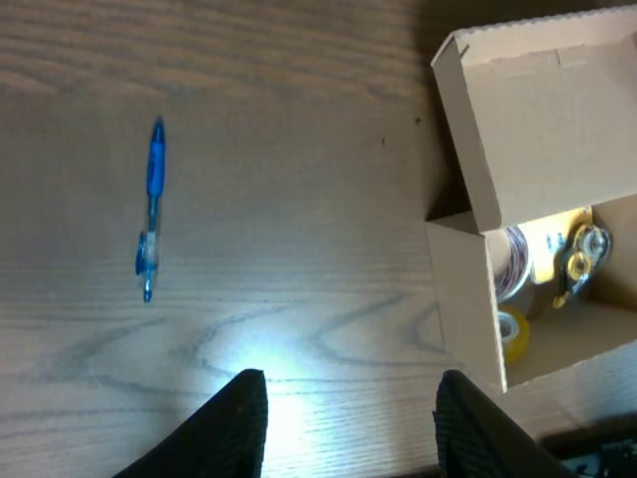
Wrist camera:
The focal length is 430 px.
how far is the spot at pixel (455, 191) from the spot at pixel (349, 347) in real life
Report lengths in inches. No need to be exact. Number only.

7

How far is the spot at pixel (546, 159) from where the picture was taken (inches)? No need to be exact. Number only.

13

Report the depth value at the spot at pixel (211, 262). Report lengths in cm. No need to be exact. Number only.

37

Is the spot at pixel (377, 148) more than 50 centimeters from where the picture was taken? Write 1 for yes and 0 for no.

0

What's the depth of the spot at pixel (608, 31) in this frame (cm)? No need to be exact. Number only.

33

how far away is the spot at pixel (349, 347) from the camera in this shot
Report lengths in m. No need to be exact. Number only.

0.41

